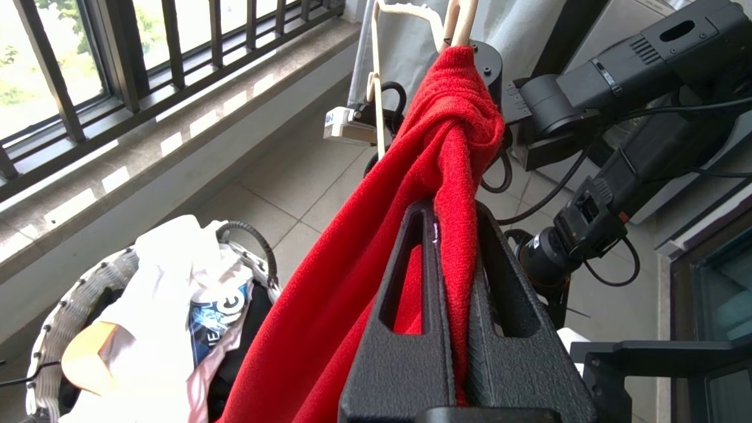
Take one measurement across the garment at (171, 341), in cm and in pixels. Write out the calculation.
True span ≈ 19.2 cm
Opposite edges: (100, 314), (220, 360)
Span in the image = √((220 - 100)² + (360 - 314)²) = 129 px
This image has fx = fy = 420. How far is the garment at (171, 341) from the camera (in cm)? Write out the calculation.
Depth = focal length × true span / span in the image = 420 × 19.2 / 129 = 62.5 cm
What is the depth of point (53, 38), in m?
0.76
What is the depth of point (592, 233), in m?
0.59
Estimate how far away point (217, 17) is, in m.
0.98
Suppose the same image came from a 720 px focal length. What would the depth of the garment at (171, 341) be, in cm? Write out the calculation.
Depth = focal length × true span / span in the image = 720 × 19.2 / 129 = 107.2 cm
